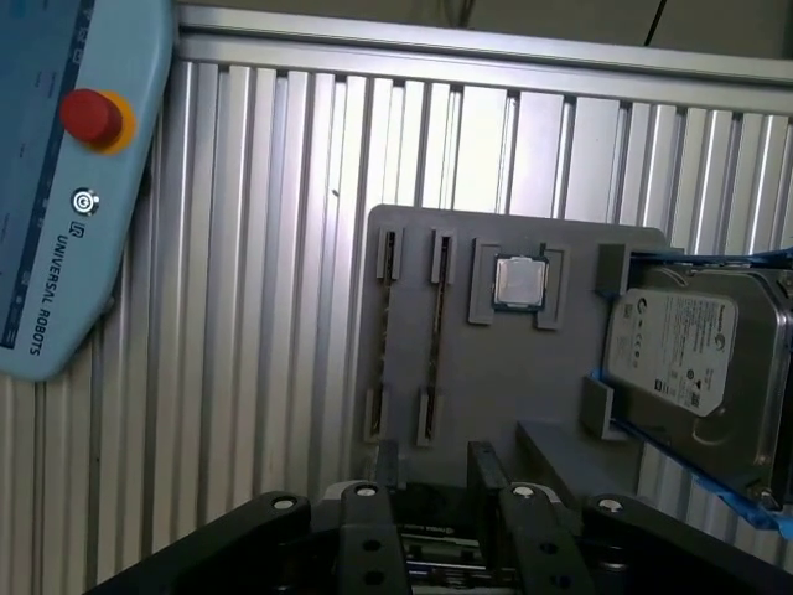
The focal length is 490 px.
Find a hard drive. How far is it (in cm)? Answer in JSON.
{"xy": [698, 346], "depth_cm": 24.3}
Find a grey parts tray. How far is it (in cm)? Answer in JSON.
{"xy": [511, 366], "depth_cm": 34.4}
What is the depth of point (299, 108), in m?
0.33
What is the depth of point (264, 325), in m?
0.34
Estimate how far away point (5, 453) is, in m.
0.35
